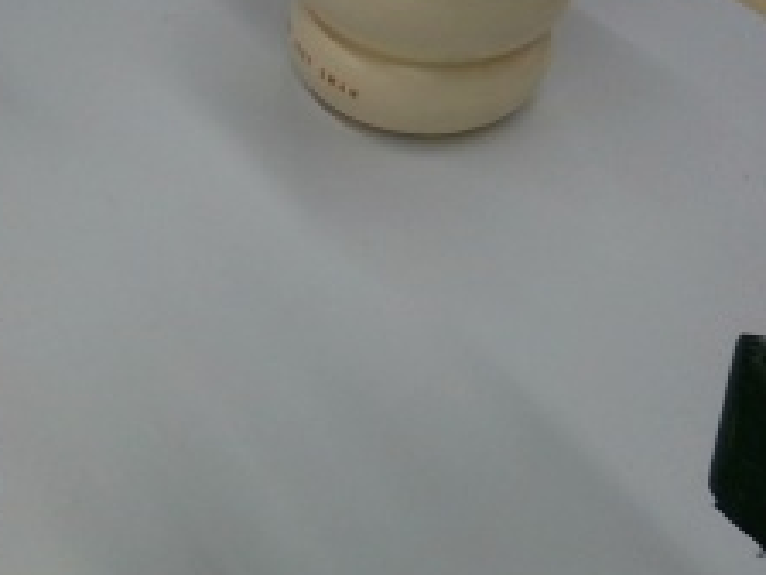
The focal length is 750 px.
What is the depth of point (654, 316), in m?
0.237
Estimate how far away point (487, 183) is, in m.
0.270
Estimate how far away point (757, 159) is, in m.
0.280
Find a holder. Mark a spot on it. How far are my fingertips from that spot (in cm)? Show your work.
Where the fingertips would meet: pixel (348, 353), depth ≈ 11.2 cm
Holder: pixel (432, 22), depth ≈ 23.7 cm
Ahead = object depth − fingertip depth = 23.7 − 11.2 = 12.5 cm
Right of the fingertips ≈ 3.7 cm
Down from the fingertips ≈ -9.9 cm
Straight-line distance = √(ahead² + right² + down²) = √(12.5² + 3.7² + (-9.9)²) = 16.4 cm
